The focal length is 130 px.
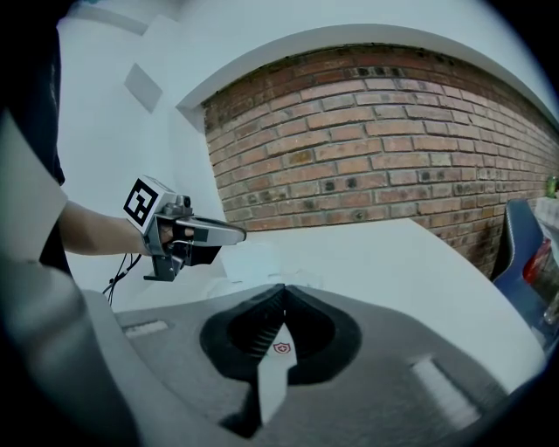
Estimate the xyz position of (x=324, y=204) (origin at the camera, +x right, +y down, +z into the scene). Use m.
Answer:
(0.159, -0.066, 0.488)

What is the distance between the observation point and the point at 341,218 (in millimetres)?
484

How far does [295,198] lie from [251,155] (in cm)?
25.8

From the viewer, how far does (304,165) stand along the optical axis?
1.528ft

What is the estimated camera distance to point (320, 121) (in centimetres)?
39.6

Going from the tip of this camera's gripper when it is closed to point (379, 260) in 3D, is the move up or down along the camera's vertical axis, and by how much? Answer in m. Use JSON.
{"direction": "down", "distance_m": 0.034}

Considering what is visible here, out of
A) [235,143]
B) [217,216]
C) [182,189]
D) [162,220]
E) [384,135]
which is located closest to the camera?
[162,220]

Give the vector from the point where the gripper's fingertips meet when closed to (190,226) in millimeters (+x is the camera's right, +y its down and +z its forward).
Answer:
(-121, -47, 57)

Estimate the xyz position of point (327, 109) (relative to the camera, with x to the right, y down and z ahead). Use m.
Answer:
(0.158, -0.401, 0.374)

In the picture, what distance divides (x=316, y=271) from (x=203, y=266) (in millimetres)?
348

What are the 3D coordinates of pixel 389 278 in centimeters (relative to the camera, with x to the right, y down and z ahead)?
(20.3, 10.8, 20.1)

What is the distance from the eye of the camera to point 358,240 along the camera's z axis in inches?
14.17

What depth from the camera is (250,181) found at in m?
0.552

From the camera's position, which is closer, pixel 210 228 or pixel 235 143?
pixel 210 228

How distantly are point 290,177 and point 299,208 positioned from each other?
0.410 ft

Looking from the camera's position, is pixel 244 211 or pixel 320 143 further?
pixel 244 211

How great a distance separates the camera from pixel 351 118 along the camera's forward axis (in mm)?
359

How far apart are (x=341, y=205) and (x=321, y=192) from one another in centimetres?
8.7

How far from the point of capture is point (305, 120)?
411mm

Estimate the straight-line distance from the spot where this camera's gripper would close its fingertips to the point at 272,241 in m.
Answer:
0.381

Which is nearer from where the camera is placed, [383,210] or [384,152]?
[384,152]

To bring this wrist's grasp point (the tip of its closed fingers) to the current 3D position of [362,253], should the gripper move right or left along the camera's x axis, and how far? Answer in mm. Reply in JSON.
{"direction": "right", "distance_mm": 206}

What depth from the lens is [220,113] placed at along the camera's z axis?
0.490m

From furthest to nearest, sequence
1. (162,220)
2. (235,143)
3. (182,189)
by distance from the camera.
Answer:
(235,143), (182,189), (162,220)

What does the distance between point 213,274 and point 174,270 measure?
181 mm

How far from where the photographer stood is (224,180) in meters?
0.591

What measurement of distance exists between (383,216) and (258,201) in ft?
1.658
